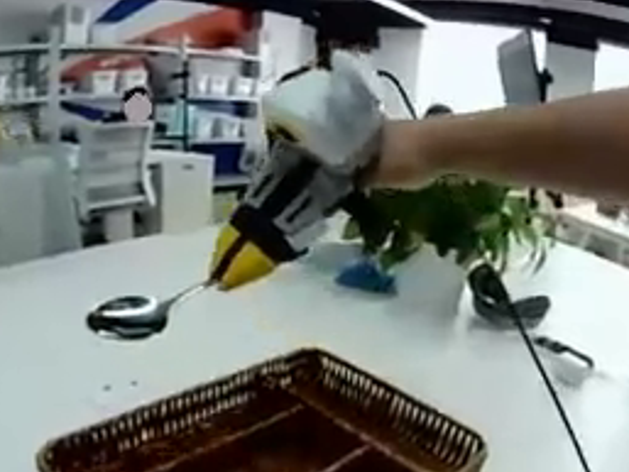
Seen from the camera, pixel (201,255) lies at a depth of 1095 millimeters.
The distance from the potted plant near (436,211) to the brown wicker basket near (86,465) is 658 millimeters.
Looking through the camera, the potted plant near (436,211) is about 851 millimeters away.
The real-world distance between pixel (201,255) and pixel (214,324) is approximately 356 millimeters.
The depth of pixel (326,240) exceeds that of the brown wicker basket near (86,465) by 923 millimeters.
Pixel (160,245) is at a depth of 1159 millimeters.
